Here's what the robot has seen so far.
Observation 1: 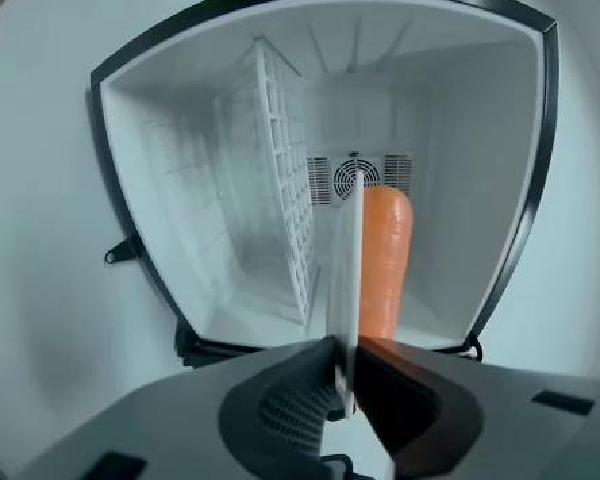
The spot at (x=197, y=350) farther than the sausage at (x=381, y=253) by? 19.1 cm
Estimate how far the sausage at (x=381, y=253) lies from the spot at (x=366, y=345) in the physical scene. 5.5 cm
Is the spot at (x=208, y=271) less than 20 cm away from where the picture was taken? no
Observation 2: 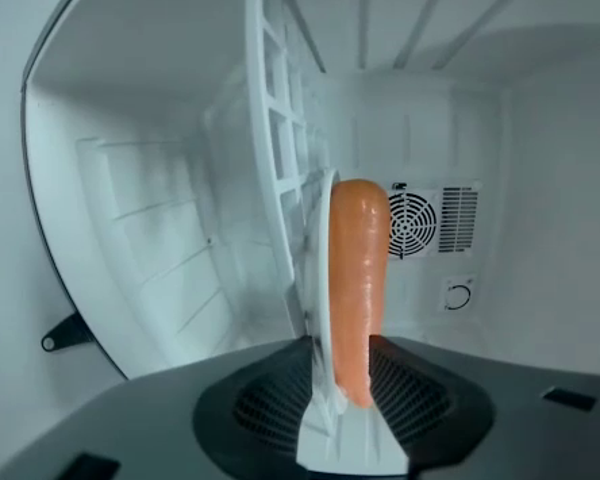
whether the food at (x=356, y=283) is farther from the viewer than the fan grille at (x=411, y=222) no
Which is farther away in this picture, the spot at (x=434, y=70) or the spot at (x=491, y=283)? the spot at (x=491, y=283)
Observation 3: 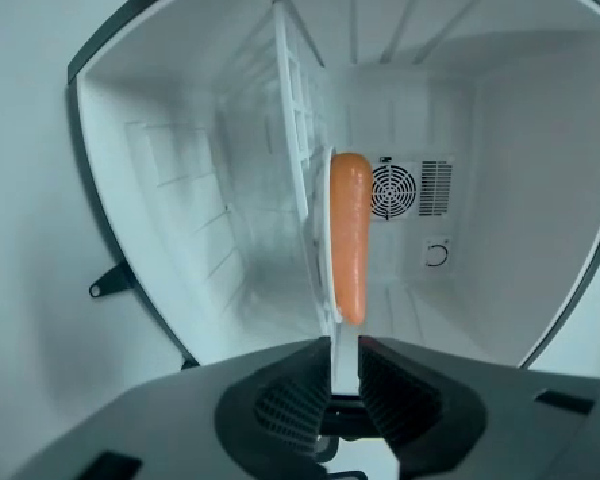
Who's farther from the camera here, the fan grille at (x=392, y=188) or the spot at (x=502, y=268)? the fan grille at (x=392, y=188)
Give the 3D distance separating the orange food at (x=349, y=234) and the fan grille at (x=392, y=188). 15.1 cm
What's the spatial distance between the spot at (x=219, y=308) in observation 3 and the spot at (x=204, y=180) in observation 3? 17.9 cm
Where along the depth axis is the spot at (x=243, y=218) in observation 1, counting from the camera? 41.9 cm
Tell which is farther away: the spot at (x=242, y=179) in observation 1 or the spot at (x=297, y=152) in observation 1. the spot at (x=242, y=179) in observation 1
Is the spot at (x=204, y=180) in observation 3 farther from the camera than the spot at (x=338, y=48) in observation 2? yes
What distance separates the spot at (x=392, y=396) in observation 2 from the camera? 7.4 cm
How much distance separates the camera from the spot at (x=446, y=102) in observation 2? 16.3 cm
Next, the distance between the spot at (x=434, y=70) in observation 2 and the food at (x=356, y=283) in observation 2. 22.7 cm
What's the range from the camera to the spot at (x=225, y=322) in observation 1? 33.4 cm
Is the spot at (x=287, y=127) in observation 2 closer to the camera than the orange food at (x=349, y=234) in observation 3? yes
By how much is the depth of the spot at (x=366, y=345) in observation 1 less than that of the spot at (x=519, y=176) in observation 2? 4.8 cm
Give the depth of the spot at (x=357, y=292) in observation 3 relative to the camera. 19.4 cm
